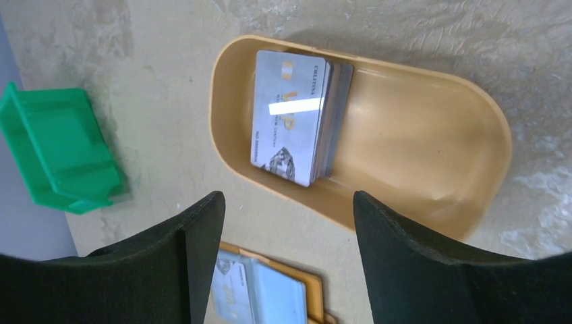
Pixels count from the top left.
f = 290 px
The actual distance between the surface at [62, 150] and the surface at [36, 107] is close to 5.8 cm.
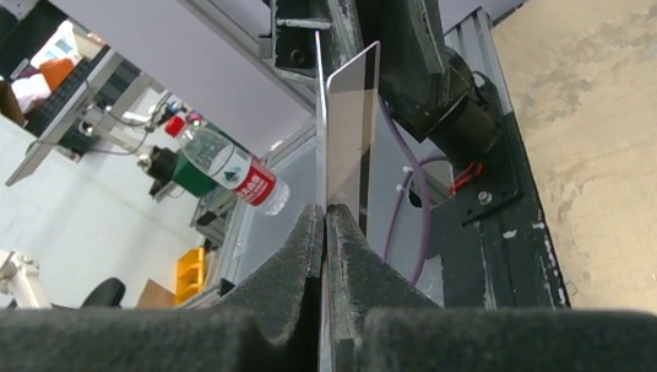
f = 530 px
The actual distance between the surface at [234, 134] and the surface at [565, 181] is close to 83.6 cm.
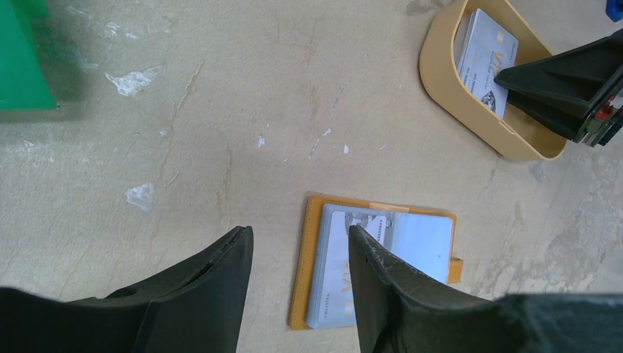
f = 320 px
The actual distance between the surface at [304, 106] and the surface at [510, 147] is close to 21.5 cm.
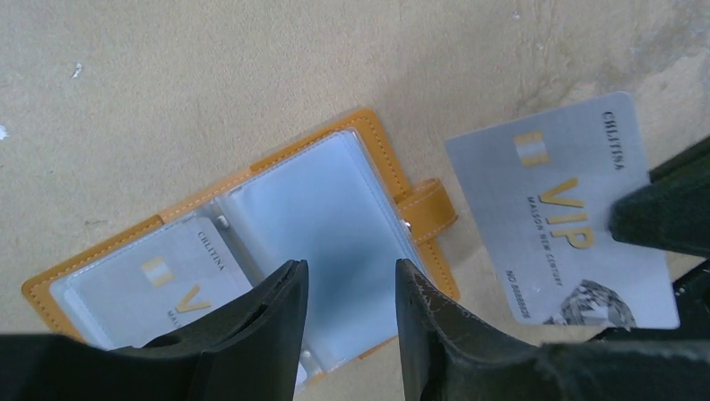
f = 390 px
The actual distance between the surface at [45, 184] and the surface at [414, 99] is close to 15.7 cm.
